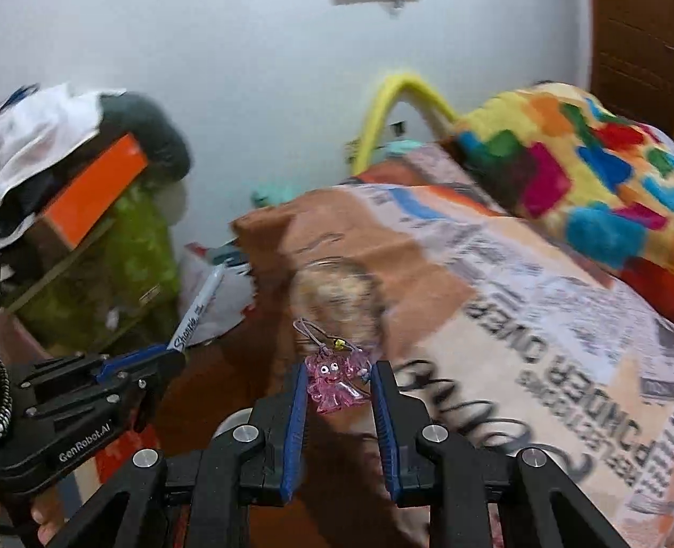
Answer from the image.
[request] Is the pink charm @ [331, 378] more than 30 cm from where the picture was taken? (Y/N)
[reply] N
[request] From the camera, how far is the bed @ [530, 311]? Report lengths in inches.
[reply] 15.0
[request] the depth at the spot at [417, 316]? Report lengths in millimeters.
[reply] 413
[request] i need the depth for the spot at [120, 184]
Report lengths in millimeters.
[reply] 544
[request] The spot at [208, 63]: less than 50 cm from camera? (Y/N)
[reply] N
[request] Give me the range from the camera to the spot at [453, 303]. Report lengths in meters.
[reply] 0.419
